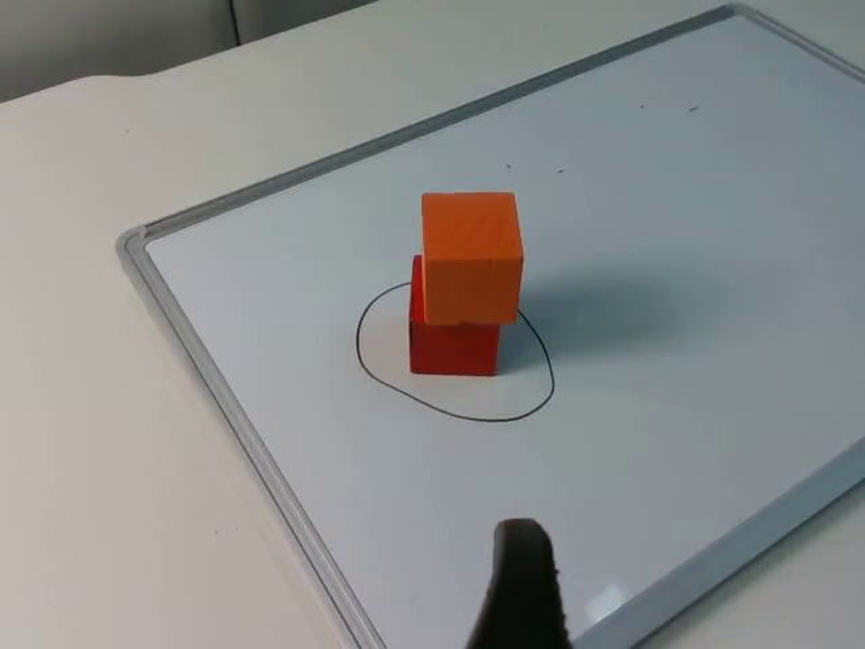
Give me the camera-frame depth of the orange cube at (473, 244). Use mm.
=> 408 mm
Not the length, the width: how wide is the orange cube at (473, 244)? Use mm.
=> 48 mm
